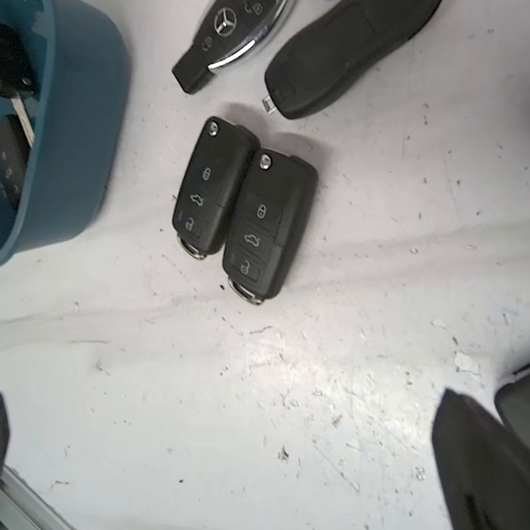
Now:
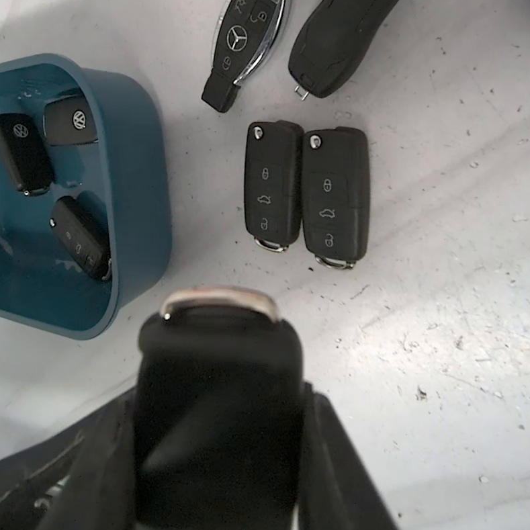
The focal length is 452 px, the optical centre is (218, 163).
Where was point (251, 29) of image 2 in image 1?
[242, 18]
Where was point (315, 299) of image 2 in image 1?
[216, 318]
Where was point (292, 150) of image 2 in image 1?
[240, 160]
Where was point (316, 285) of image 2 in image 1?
[221, 305]
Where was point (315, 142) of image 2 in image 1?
[265, 162]
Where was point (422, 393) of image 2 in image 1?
[284, 454]
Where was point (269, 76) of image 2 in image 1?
[244, 75]
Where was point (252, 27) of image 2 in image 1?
[244, 16]
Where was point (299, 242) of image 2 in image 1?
[217, 257]
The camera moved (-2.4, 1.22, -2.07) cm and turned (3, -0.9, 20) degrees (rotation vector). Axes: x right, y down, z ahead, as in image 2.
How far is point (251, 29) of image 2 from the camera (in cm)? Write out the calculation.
In image 1: (242, 18)
Lens distortion: small, but non-square pixels can throw off triangulation
Estimated depth ~ 24.5 cm
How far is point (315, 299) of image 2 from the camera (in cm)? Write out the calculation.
In image 1: (216, 318)
Lens distortion: small, but non-square pixels can throw off triangulation
Estimated depth ~ 25.8 cm
